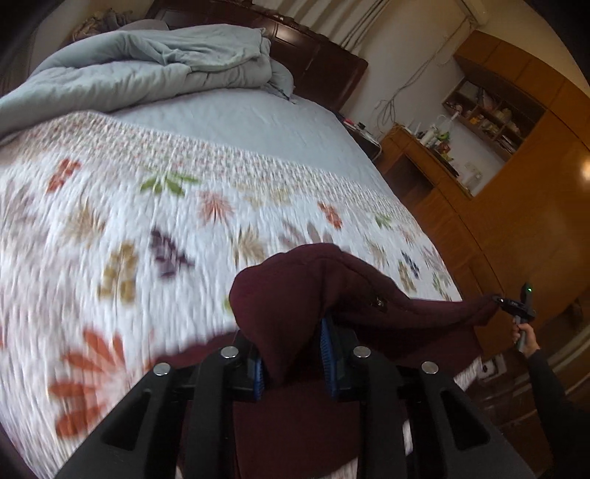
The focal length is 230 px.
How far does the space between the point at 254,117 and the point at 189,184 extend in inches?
20.24

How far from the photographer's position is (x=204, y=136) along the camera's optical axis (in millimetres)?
518

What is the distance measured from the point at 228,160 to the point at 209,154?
1.93 inches

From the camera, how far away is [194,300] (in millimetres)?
257

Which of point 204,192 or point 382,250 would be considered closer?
point 204,192

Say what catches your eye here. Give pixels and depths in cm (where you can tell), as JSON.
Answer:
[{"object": "white quilt", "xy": [147, 228], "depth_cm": 28.0}, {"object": "bunched pale blue duvet", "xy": [147, 63]}]

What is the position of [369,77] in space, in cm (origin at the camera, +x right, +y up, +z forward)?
(67.6, 157.7, 152.1)

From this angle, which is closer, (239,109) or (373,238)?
(373,238)

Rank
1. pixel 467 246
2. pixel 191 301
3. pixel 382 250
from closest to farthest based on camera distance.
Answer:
pixel 191 301 → pixel 382 250 → pixel 467 246

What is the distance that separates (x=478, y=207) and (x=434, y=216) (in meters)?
0.411

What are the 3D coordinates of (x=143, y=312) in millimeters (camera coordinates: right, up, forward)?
(-170, -69, 207)

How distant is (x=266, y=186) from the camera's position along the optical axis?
1.636 feet

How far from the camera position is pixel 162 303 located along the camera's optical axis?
0.750ft

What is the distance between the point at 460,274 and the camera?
1373 millimetres

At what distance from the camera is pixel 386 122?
1.929 meters

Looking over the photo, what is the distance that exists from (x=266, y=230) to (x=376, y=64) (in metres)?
2.071

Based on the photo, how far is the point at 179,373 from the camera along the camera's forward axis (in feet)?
0.215

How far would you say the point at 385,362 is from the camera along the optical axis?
67 millimetres
